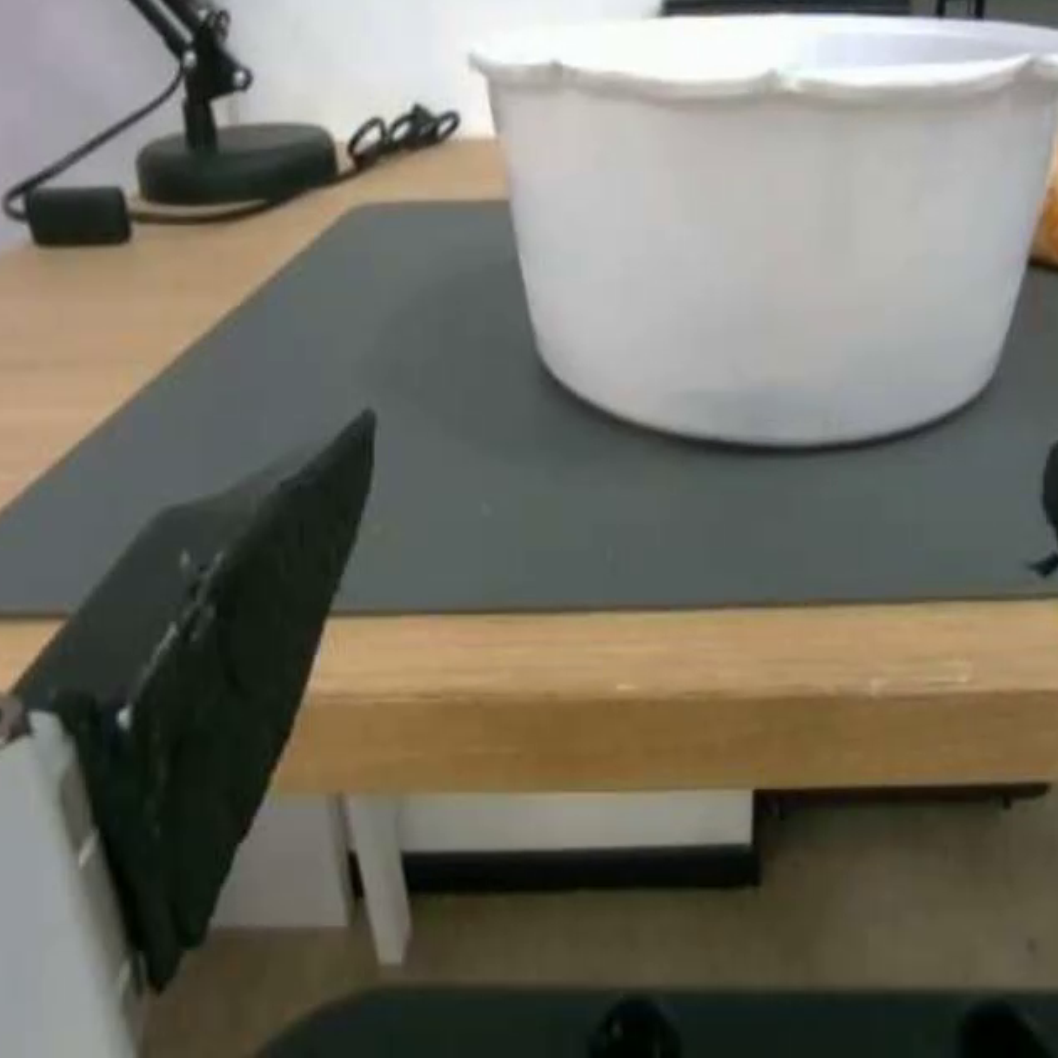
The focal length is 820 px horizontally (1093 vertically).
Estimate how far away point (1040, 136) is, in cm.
24.1
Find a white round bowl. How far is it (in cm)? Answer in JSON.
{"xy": [776, 222], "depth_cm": 22.3}
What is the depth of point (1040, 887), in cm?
109.2
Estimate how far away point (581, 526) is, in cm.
23.6
